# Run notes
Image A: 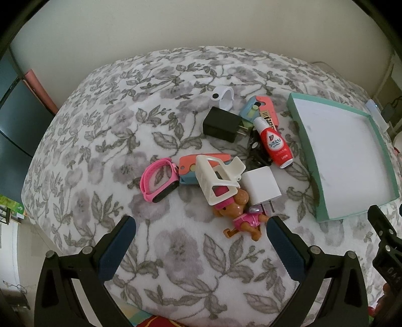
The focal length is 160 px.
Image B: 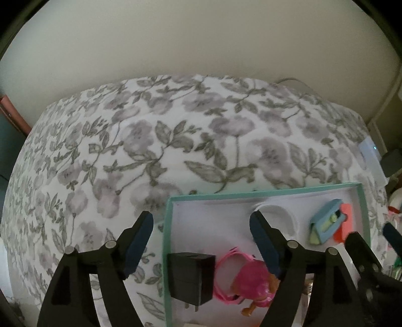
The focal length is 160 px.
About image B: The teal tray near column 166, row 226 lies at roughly 149 mm from the camera.
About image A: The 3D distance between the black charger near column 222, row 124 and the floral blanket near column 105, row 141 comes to 234 mm.
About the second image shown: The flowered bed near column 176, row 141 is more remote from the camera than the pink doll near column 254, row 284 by 132 mm.
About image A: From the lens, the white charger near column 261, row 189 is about 172 mm away.
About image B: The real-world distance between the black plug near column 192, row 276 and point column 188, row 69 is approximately 406 mm.
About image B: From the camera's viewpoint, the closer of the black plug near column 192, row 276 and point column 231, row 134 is the black plug near column 192, row 276.
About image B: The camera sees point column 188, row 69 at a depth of 323 mm.
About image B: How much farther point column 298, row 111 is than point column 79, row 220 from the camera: 55 mm.
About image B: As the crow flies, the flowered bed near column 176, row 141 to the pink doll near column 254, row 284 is 205 mm.
